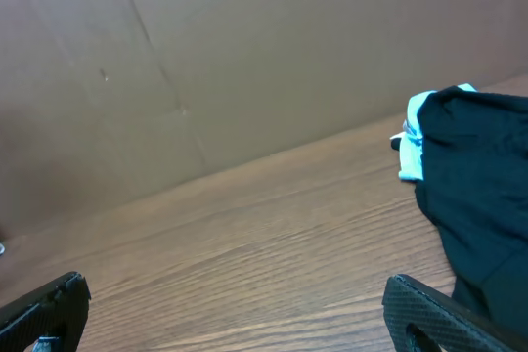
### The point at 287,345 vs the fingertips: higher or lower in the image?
In the image, the point at 287,345 appears lower than the fingertips.

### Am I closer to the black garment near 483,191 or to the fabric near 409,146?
That would be the black garment.

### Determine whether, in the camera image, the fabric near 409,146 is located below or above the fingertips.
The fabric near 409,146 appears above the fingertips in the camera image.

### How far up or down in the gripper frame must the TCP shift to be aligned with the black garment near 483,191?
Shift 0.068 m down.

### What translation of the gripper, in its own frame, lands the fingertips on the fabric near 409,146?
It's 0.249 m right, 0.081 m down and 0.363 m forward.

